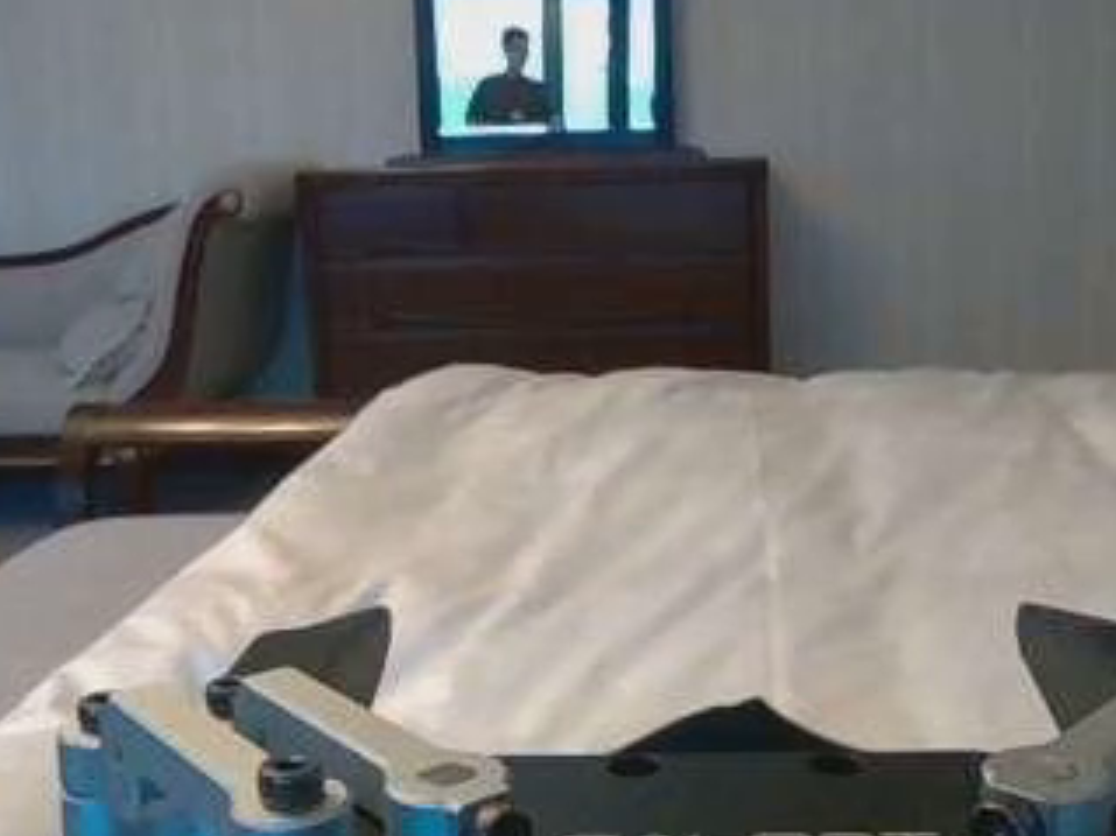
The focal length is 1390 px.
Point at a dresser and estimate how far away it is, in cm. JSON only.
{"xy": [551, 264], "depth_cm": 337.0}
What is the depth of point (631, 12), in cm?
373.5
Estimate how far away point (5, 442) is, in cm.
322.1
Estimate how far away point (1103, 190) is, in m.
3.78
